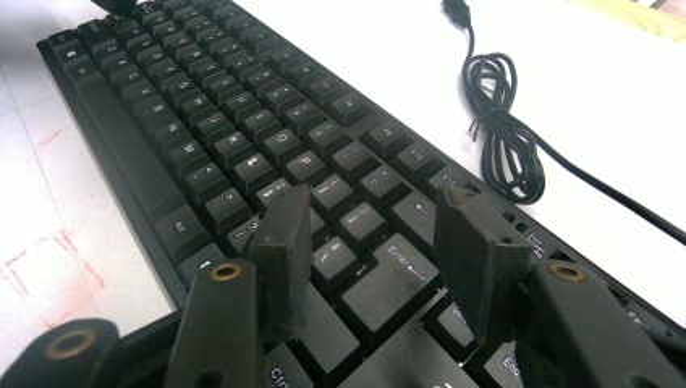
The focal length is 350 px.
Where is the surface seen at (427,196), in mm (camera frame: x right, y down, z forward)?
(36, 1, 150)

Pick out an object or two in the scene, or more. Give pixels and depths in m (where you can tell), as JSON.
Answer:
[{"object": "cable", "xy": [500, 138]}, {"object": "keys", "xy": [201, 104], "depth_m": 0.184}]

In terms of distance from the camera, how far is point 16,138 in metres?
0.200

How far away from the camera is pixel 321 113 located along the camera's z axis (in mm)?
176

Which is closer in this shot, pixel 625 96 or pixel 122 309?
pixel 122 309

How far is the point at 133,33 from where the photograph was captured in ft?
0.753

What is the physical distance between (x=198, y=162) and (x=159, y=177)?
18 millimetres

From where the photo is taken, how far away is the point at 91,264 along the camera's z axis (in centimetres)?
15.2

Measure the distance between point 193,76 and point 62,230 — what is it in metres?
0.104

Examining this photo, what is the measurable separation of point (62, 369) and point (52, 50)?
258 mm

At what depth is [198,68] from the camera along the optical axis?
0.661 feet

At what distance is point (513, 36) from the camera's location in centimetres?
26.3

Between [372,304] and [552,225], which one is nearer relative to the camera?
[372,304]

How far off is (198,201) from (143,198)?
0.025 m

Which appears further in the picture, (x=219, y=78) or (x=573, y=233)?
(x=219, y=78)

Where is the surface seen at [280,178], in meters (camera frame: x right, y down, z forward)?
(-0.027, -0.006, 0.153)

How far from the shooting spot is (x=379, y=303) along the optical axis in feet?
0.394

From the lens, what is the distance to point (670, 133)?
0.660 ft
